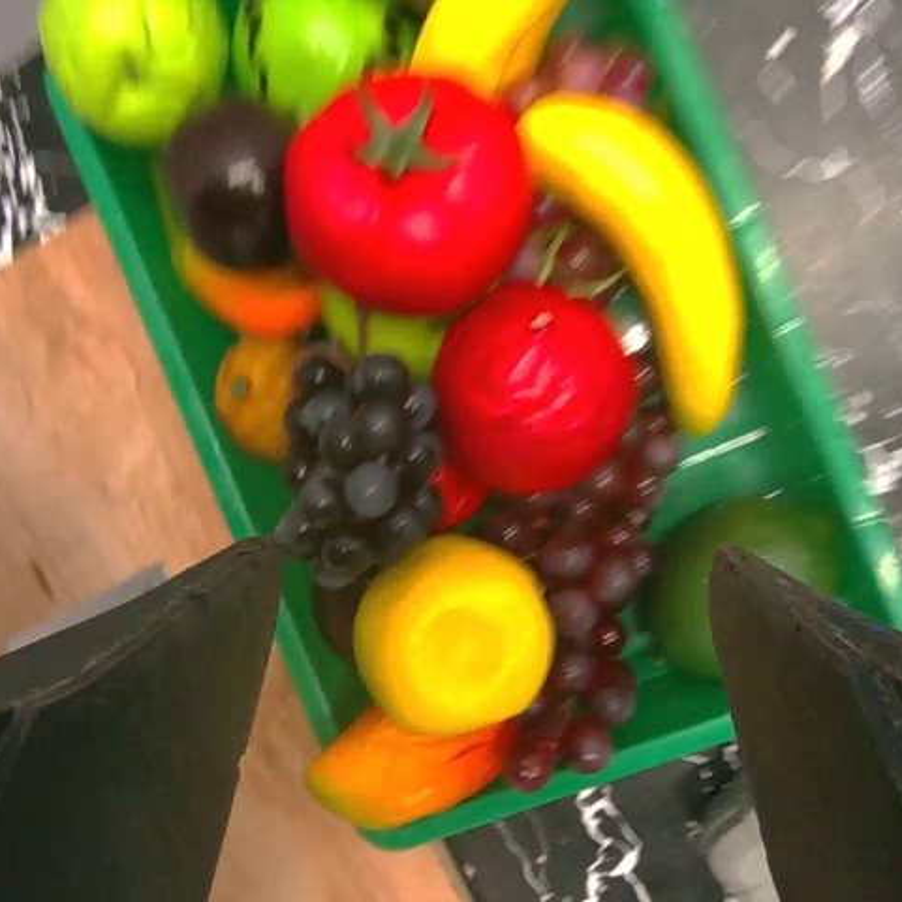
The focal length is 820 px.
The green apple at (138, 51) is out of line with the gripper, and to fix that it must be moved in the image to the right.
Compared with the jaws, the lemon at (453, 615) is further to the left in the image.
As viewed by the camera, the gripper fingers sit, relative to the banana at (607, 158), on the left.
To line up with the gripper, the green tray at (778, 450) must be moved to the left in this image.
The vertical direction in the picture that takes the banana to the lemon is down.
